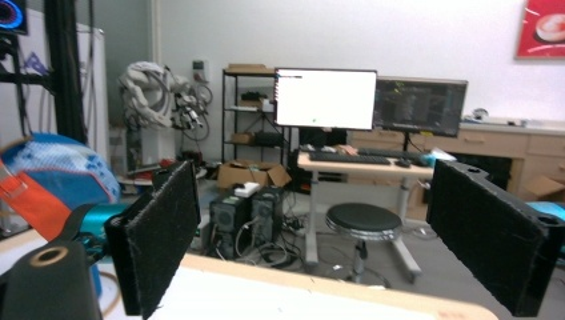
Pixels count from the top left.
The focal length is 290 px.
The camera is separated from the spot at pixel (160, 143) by 3.06 metres.
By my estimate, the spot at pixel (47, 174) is 0.35 metres from the camera.
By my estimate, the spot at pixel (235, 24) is 3.35 metres from the camera.
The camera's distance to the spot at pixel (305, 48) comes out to 3.19 metres.
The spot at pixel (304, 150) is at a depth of 1.86 metres.
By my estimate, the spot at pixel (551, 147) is 2.16 metres from the camera.
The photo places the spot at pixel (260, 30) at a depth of 3.29 metres.
